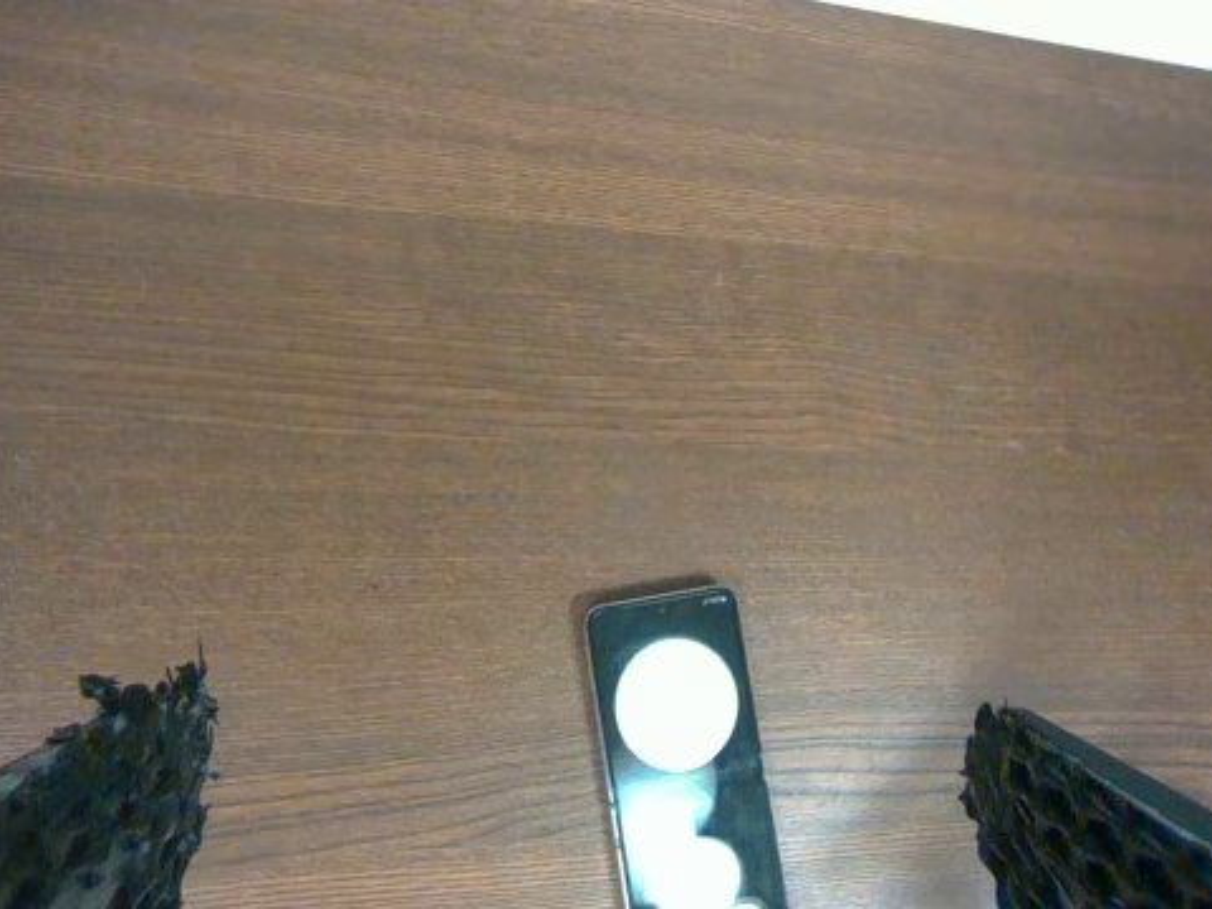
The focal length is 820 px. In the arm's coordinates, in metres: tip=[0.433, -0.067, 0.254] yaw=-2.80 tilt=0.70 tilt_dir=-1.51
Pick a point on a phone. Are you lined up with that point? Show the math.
Phone: pixel (690, 804)
Spot straight below the gripper: (454, 660)
Gap right in the picture ≈ 0.105 m
Gap up in the picture ≈ -0.062 m
Picture right, in the arm's axes = (cos(yaw), sin(yaw)) = (cos(-2.80), sin(-2.80)) = (-0.942, -0.335)
Picture up, in the arm's axes = (-sin(yaw), cos(yaw)) = (0.335, -0.942)
Move = gap right × picture right + gap up × picture up = 0.105 × (-0.942, -0.335) + (-0.062) × (0.335, -0.942) = (-0.120, 0.023) m
Goal = tip + move = (0.433, -0.067) + (-0.120, 0.023) = (0.313, -0.044) m
Distance to move = √((-0.120)² + 0.023²) = 0.122 m
Lined up (within 0.02 m)? 0.122 ≥ 0.02, so no
